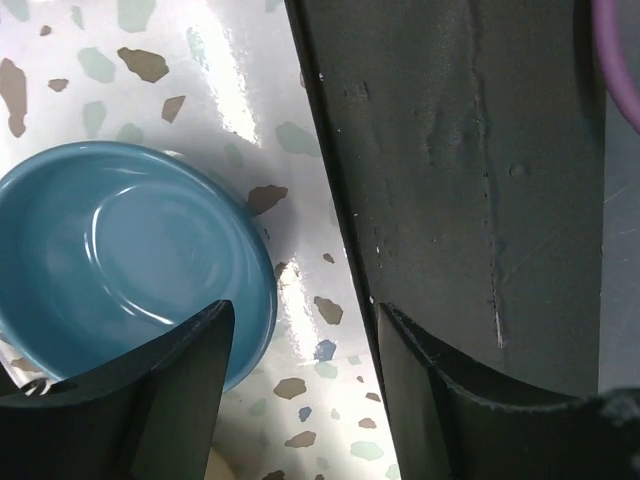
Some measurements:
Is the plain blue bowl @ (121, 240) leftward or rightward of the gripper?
Left
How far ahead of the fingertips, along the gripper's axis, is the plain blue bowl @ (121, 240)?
~4.1 cm
